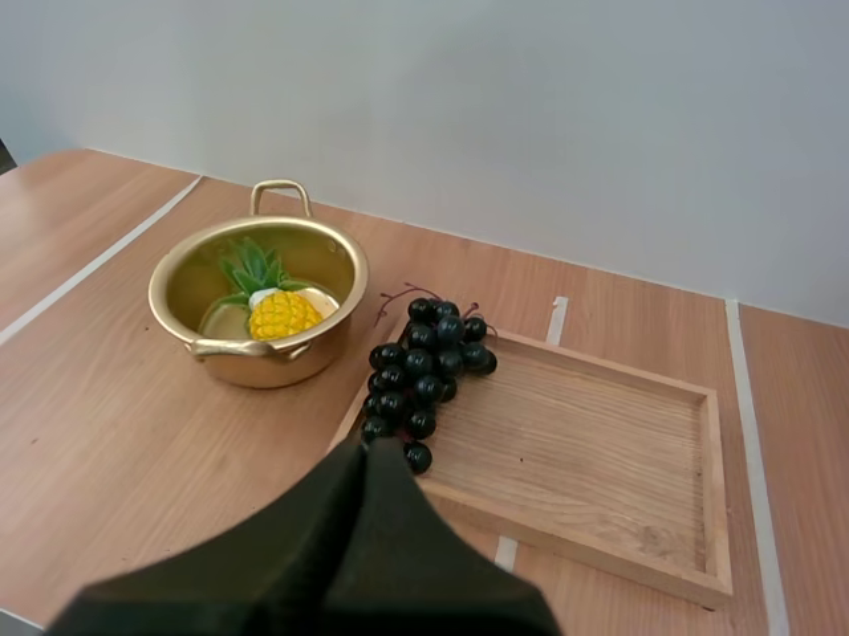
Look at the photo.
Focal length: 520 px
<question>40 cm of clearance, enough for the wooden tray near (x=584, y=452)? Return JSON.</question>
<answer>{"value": true}</answer>
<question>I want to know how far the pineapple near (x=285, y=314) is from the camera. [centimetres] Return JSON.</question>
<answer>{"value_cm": 39.3}</answer>
